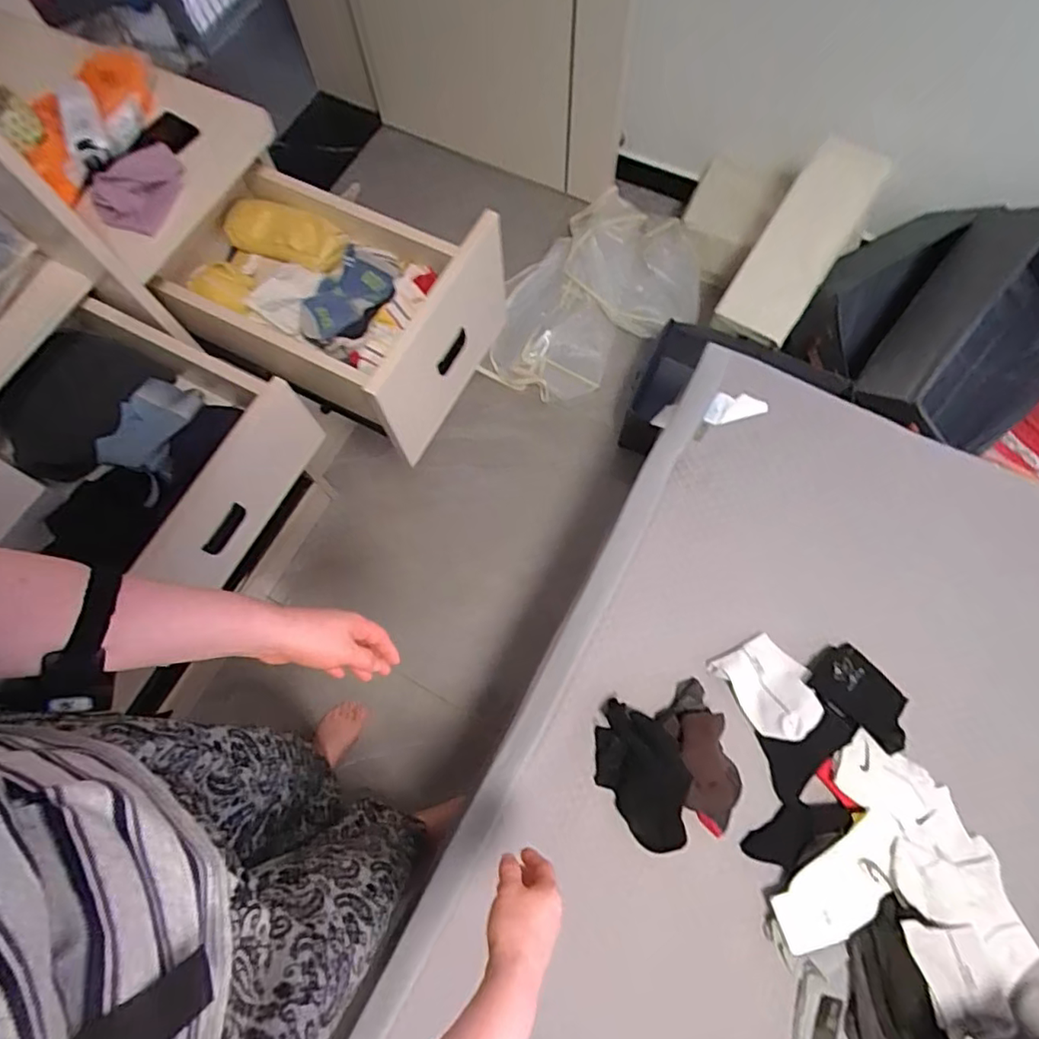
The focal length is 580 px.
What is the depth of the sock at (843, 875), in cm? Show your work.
Edge pixels: (778, 936), (900, 830)
True span ≈ 20.6 cm
Span in pixels = √((900 - 778)² + (936 - 830)²) = 162 px
Distance from the camera = focal length · true span / span in pixels = 580 · 20.6 / 162 = 73.8 cm
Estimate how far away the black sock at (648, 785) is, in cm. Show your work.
Edge pixels: (601, 713), (686, 833)
True span ≈ 20.0 cm
Span in pixels = √((686 - 601)² + (833 - 713)²) = 147 px
Distance from the camera = focal length · true span / span in pixels = 580 · 20.0 / 147 = 78.9 cm
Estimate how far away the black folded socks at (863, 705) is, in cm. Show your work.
Edge pixels: (808, 664), (905, 737)
True span ≈ 17.1 cm
Span in pixels = √((905 - 808)² + (737 - 664)²) = 121 px
Distance from the camera = focal length · true span / span in pixels = 580 · 17.1 / 121 = 82.0 cm
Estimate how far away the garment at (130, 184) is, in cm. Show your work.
Edge pixels: (88, 189), (181, 188)
True span ≈ 12.0 cm
Span in pixels = √((181 - 88)² + (189 - 188)²) = 93 px
Distance from the camera = focal length · true span / span in pixels = 580 · 12.0 / 93 = 74.8 cm
